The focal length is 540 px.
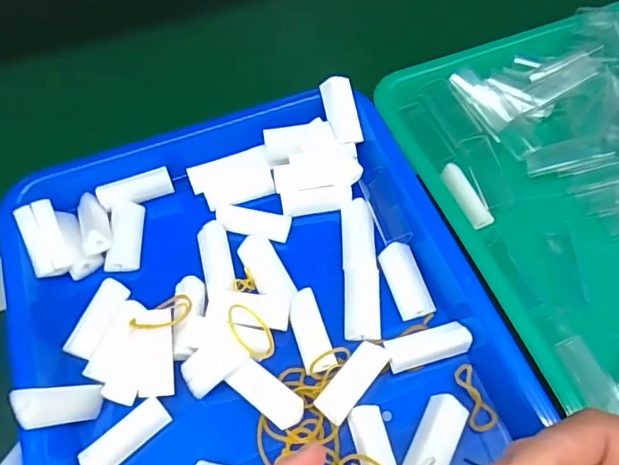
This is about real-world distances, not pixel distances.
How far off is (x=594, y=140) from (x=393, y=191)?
0.474ft

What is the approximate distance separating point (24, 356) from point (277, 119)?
0.213m

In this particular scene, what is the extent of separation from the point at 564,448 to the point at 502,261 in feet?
0.549

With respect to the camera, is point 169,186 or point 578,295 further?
point 169,186

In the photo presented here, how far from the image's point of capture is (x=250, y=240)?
0.345 m

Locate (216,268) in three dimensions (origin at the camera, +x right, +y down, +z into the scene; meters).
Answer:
(-0.057, 0.022, 0.335)

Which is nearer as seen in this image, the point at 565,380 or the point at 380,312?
the point at 565,380

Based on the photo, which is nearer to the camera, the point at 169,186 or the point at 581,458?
the point at 581,458

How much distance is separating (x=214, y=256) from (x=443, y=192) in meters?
0.149

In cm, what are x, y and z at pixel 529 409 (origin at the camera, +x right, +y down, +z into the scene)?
(11.2, 9.0, 27.2)

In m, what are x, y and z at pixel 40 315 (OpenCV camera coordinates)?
(-0.153, 0.047, 0.318)

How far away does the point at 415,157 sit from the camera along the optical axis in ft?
1.156

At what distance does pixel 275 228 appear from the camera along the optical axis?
1.147 feet

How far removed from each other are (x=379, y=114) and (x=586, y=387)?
21.0 cm

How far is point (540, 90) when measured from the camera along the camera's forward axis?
1.262 feet

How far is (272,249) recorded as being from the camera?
34.4 cm

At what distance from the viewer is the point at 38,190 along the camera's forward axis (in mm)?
350

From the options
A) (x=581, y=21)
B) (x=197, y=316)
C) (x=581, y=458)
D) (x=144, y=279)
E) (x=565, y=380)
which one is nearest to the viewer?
(x=581, y=458)

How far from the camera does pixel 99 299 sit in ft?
1.072

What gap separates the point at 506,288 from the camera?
307 mm

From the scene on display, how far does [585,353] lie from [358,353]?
12.1 cm

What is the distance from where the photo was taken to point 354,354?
11.88 inches

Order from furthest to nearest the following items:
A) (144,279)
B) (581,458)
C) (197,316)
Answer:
(144,279)
(197,316)
(581,458)
